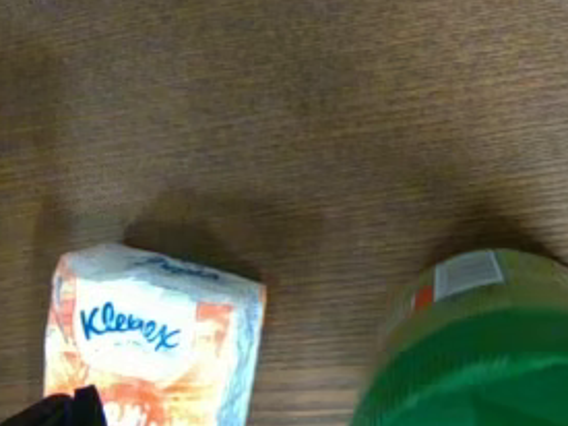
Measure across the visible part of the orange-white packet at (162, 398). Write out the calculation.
Actual span ≈ 5.4 cm
Opposite edges: (46, 375), (245, 415)
Span in the image = √((245 − 46)² + (415 − 375)²) = 203 px
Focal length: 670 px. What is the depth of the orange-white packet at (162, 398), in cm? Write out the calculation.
Distance = focal length × actual span / span in the image = 670 × 5.4 / 203 = 17.8 cm
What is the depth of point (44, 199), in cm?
20.4
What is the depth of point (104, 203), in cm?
20.1
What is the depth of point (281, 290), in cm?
19.5
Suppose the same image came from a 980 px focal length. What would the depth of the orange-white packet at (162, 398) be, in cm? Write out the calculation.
Distance = focal length × actual span / span in the image = 980 × 5.4 / 203 = 26.1 cm
